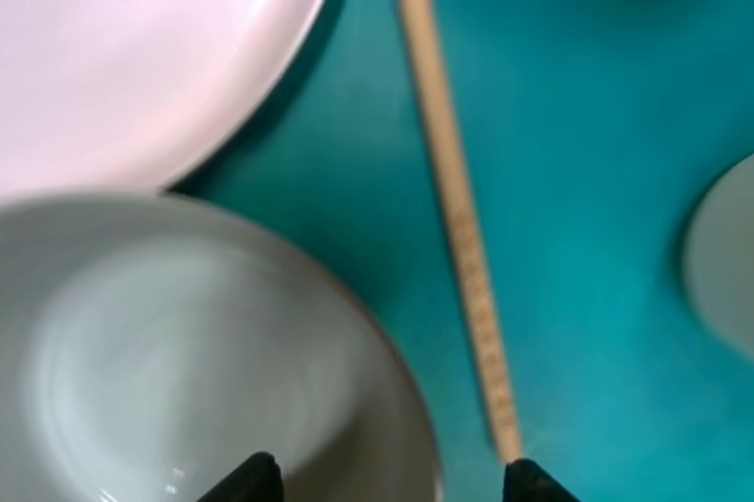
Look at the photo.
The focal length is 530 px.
- fingertip move to the plate @ (59, 95): Left 81 mm, then up 60 mm, then forward 65 mm
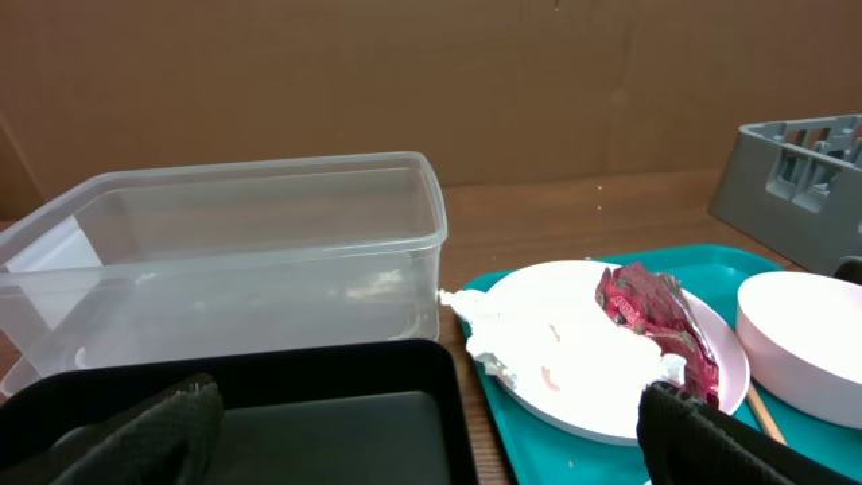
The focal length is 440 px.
- fingertip move to the teal tray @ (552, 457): Right 73 mm, then down 157 mm, then forward 107 mm
